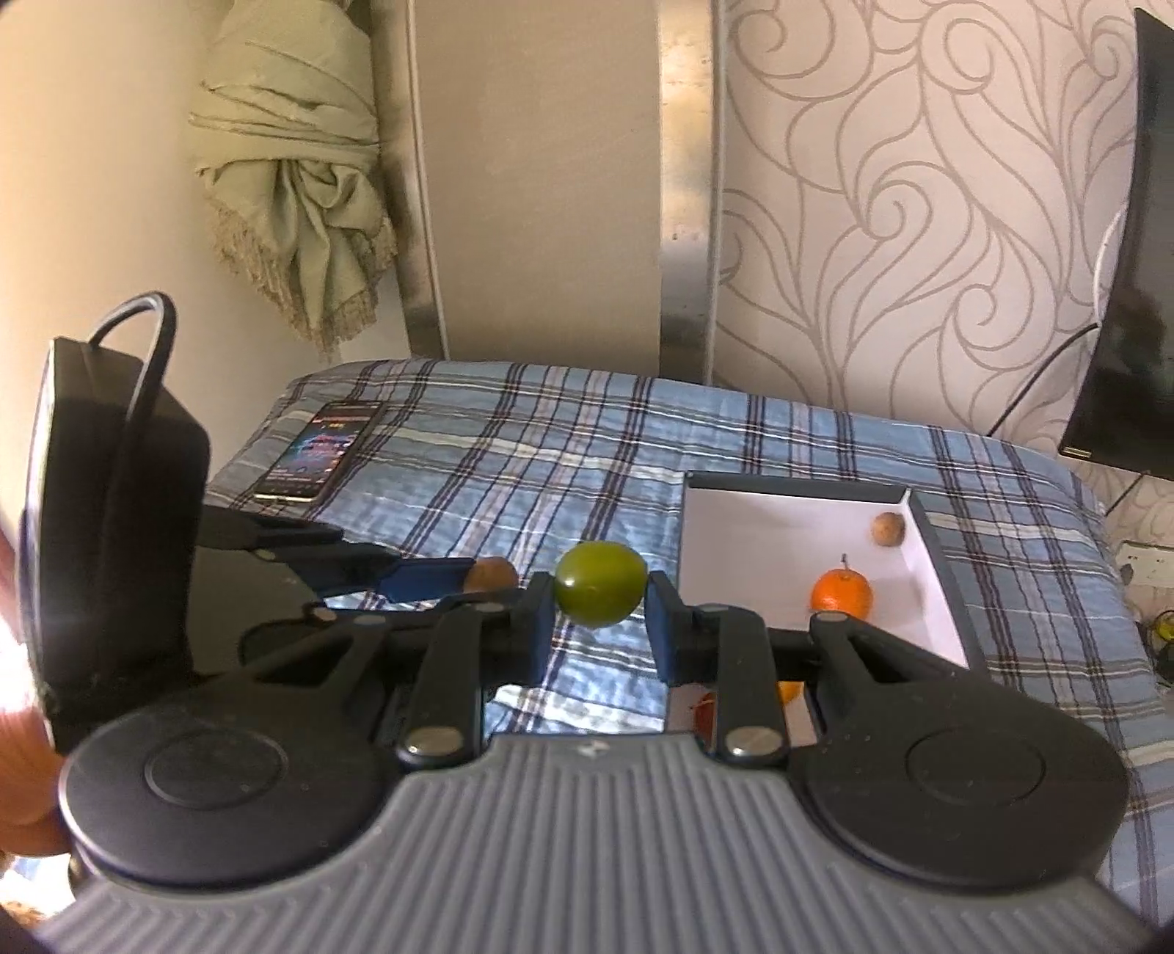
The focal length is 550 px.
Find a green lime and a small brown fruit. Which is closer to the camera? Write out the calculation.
Green lime: pixel (601, 577), depth ≈ 13.5 cm
Small brown fruit: pixel (886, 525), depth ≈ 34.6 cm
Depths: 13.5 < 34.6
Closer: green lime
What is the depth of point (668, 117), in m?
0.445
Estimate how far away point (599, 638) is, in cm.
30.6
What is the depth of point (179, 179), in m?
0.417
